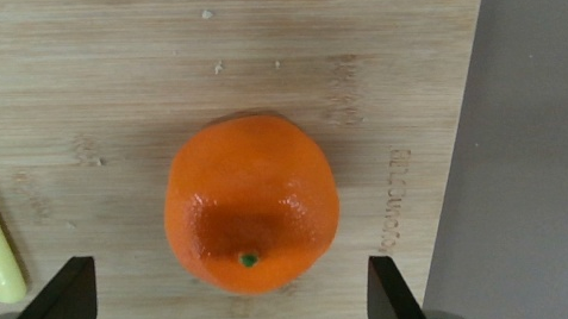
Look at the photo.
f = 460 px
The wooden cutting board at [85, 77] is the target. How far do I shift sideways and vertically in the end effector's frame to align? left: 0.069 m / up: 0.065 m
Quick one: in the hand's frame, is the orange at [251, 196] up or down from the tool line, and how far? up: 0.023 m
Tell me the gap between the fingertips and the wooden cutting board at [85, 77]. 0.105 m
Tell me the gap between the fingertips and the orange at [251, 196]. 0.025 m
